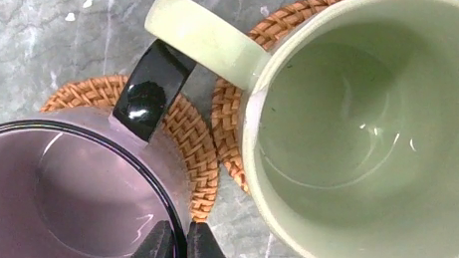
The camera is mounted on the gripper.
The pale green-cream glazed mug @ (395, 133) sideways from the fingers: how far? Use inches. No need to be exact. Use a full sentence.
The lateral shift required before the jaws line up with the pale green-cream glazed mug @ (395, 133) is 4 in to the right.
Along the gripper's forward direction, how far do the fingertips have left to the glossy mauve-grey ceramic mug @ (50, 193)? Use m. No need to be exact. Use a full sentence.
The remaining forward travel before the fingers are even with the glossy mauve-grey ceramic mug @ (50, 193) is 0.04 m.
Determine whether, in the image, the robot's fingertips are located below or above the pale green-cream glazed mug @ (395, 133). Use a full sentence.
The robot's fingertips appear below the pale green-cream glazed mug @ (395, 133) in the image.
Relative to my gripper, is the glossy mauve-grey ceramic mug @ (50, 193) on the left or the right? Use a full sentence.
To line up with the glossy mauve-grey ceramic mug @ (50, 193), the gripper must shift left.
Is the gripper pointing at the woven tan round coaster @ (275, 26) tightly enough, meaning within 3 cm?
no
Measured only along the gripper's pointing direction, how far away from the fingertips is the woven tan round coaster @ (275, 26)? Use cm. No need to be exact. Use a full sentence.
The forward distance from the fingertips along the gripper's pointing direction to the woven tan round coaster @ (275, 26) is 10 cm.
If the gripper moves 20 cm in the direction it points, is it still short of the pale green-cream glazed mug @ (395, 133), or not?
no
